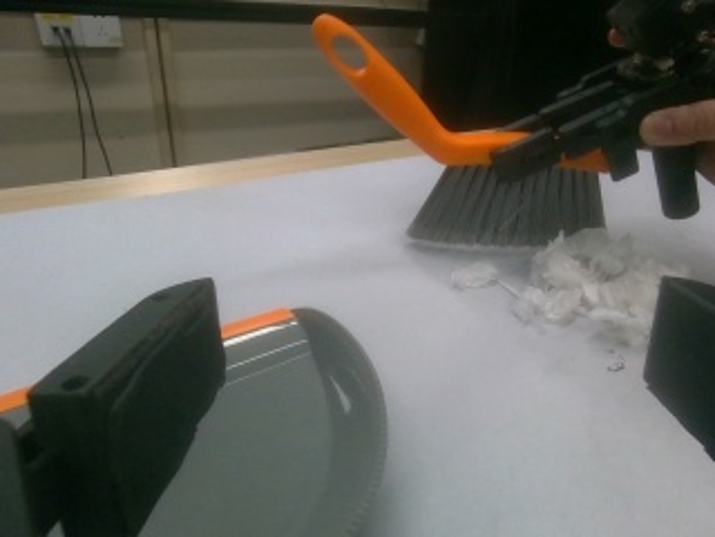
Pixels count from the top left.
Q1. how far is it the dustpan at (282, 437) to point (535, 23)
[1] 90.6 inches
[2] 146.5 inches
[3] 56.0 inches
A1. [3]

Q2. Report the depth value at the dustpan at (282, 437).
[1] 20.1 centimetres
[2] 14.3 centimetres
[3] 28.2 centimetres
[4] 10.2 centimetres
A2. [1]

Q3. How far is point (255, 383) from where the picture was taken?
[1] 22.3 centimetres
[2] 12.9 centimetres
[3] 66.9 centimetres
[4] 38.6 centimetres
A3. [1]

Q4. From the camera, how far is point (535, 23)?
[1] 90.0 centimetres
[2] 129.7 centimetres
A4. [2]

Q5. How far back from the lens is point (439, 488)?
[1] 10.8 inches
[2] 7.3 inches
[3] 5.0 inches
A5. [2]

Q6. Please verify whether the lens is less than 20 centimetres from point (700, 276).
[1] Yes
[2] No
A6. [2]

